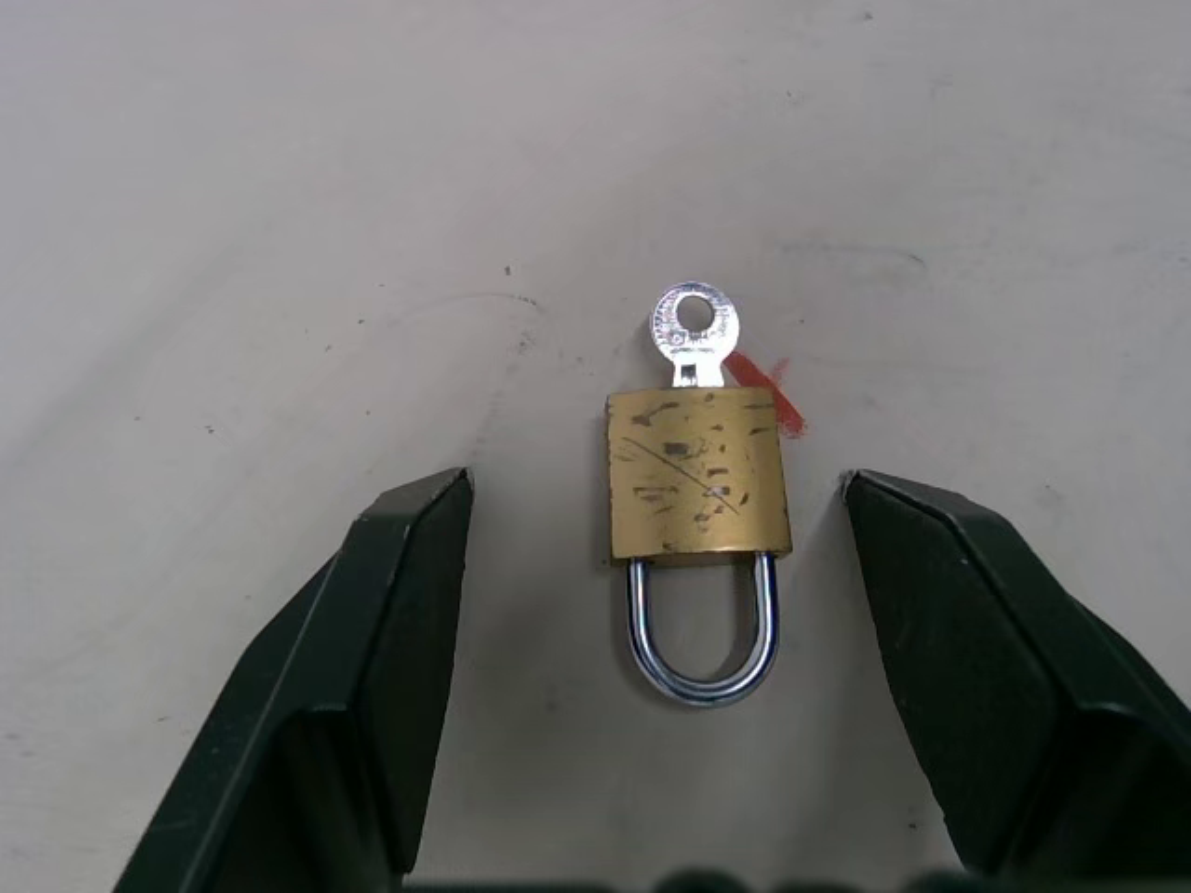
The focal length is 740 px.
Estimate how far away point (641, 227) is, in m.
0.112
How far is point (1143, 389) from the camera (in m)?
0.103
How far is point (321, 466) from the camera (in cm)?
10.0
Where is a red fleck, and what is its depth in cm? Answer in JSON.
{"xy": [791, 426], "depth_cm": 10.2}
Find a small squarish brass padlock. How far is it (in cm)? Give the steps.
Pixel: (693, 445)
Edges: (684, 283), (712, 706)
Apparent size = sqrt((712 - 684)**2 + (706 - 283)**2) = 424 px
True size ~ 5.9 cm
Distance from the camera = focal length * true size / apparent size = 740 * 5.9 / 424 = 10.3 cm
